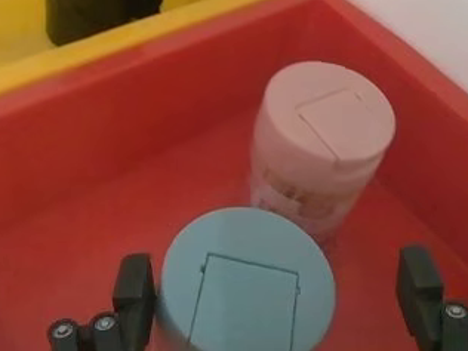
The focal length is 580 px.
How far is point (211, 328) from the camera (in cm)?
14.2
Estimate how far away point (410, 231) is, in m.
0.276
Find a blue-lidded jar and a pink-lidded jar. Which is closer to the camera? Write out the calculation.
Blue-lidded jar: pixel (248, 296), depth: about 14.6 cm
Pink-lidded jar: pixel (323, 142), depth: about 19.9 cm
Comparison: 14.6 < 19.9
Closer: blue-lidded jar
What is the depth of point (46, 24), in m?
0.313
